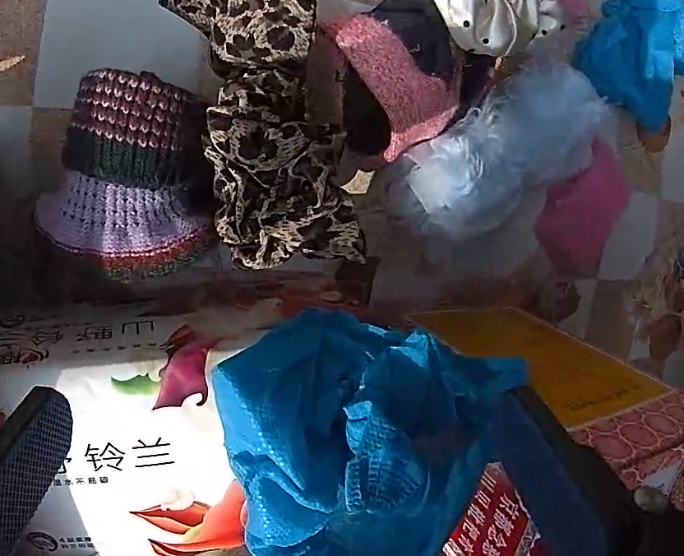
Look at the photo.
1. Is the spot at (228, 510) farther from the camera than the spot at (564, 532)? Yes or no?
Yes
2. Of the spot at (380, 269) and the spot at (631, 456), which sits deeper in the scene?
The spot at (380, 269)
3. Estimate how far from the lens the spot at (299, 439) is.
12.1 cm
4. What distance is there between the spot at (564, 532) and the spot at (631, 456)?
6.1 cm
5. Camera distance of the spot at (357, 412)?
12.4 cm
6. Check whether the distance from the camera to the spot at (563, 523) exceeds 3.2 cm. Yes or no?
Yes
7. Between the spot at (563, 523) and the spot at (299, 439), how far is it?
6.7 cm
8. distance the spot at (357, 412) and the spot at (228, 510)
8.2 cm
